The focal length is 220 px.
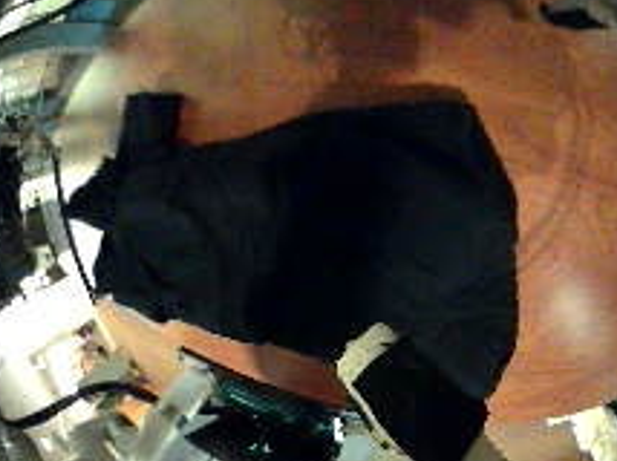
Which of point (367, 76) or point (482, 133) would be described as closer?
point (482, 133)

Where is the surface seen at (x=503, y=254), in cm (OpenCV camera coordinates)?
(13.7, 1.5, 11.9)

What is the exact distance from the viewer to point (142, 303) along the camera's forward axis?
0.26 meters

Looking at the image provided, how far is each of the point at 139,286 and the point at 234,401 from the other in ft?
1.51

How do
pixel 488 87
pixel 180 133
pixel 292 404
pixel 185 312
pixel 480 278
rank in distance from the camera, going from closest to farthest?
pixel 488 87 → pixel 480 278 → pixel 180 133 → pixel 185 312 → pixel 292 404

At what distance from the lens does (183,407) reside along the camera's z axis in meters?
0.38

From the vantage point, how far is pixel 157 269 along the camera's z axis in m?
0.24

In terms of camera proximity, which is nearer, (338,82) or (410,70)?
(410,70)

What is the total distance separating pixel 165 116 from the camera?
188mm

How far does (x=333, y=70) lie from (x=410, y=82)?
55 mm

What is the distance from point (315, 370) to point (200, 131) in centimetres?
29.7

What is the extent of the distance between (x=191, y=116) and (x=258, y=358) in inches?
12.23

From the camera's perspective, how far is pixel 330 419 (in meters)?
0.35

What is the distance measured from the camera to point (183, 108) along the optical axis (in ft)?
0.64

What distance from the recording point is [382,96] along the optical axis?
0.427 feet

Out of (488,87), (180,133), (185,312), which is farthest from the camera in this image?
(185,312)

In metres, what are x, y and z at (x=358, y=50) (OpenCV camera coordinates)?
(0.034, -0.128, 0.125)

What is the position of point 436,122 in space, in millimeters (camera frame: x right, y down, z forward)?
(79, -69, 116)

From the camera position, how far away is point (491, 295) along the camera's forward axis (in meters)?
0.13

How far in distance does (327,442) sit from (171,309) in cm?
49.5

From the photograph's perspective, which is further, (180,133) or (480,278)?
(180,133)

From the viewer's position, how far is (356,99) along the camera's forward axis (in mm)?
137

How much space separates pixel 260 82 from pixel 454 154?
0.15 metres
